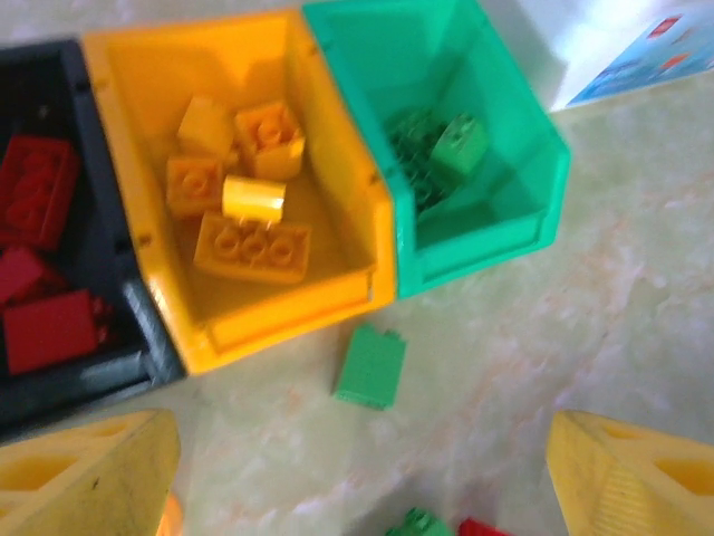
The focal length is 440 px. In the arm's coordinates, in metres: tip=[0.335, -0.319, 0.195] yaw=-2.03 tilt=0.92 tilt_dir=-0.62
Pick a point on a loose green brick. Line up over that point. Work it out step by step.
Loose green brick: at (370, 365)
Where the gripper would land: (301, 432)
Error right in the picture ≈ 0.033 m
Error up in the picture ≈ 0.035 m
Picture right, in the arm's axes = (cos(yaw), sin(yaw)) = (cos(-2.03), sin(-2.03)) = (-0.443, -0.896)
Picture up, in the arm's axes = (-sin(yaw), cos(yaw)) = (0.896, -0.443)
Move = error right × picture right + error up × picture up = 0.033 × (-0.443, -0.896) + 0.035 × (0.896, -0.443) = (0.017, -0.045) m
Goal = tip + move = (0.335, -0.319) + (0.017, -0.045) = (0.352, -0.364) m
Length of the move = √(0.017² + (-0.045)²) = 0.048 m
Lined up already (within 0.02 m)? 0.048 ≥ 0.02, so no
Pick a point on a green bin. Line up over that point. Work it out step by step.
Green bin: at (479, 240)
Where the gripper would land: (301, 432)
Error right in the picture ≈ 0.097 m
Error up in the picture ≈ 0.110 m
Picture right, in the arm's axes = (cos(yaw), sin(yaw)) = (cos(-2.03), sin(-2.03)) = (-0.443, -0.896)
Picture up, in the arm's axes = (-sin(yaw), cos(yaw)) = (0.896, -0.443)
Move = error right × picture right + error up × picture up = 0.097 × (-0.443, -0.896) + 0.110 × (0.896, -0.443) = (0.056, -0.136) m
Goal = tip + move = (0.335, -0.319) + (0.056, -0.136) = (0.391, -0.455) m
Length of the move = √(0.056² + (-0.136)²) = 0.147 m
Lined up already (within 0.02 m)? 0.147 ≥ 0.02, so no
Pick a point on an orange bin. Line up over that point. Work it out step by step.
Orange bin: at (279, 325)
Where the gripper would land: (301, 432)
Error right in the picture ≈ -0.018 m
Error up in the picture ≈ 0.052 m
Picture right, in the arm's axes = (cos(yaw), sin(yaw)) = (cos(-2.03), sin(-2.03)) = (-0.443, -0.896)
Picture up, in the arm's axes = (-sin(yaw), cos(yaw)) = (0.896, -0.443)
Move = error right × picture right + error up × picture up = -0.018 × (-0.443, -0.896) + 0.052 × (0.896, -0.443) = (0.055, -0.007) m
Goal = tip + move = (0.335, -0.319) + (0.055, -0.007) = (0.390, -0.326) m
Length of the move = √(0.055² + (-0.007)²) = 0.055 m
Lined up already (within 0.02 m)? 0.055 ≥ 0.02, so no
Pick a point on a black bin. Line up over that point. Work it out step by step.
Black bin: at (67, 385)
Where the gripper would land: (301, 432)
Error right in the picture ≈ -0.113 m
Error up in the picture ≈ 0.017 m
Picture right, in the arm's axes = (cos(yaw), sin(yaw)) = (cos(-2.03), sin(-2.03)) = (-0.443, -0.896)
Picture up, in the arm's axes = (-sin(yaw), cos(yaw)) = (0.896, -0.443)
Move = error right × picture right + error up × picture up = -0.113 × (-0.443, -0.896) + 0.017 × (0.896, -0.443) = (0.065, 0.094) m
Goal = tip + move = (0.335, -0.319) + (0.065, 0.094) = (0.400, -0.225) m
Length of the move = √(0.065² + 0.094²) = 0.114 m
Lined up already (within 0.02 m)? 0.114 ≥ 0.02, so no
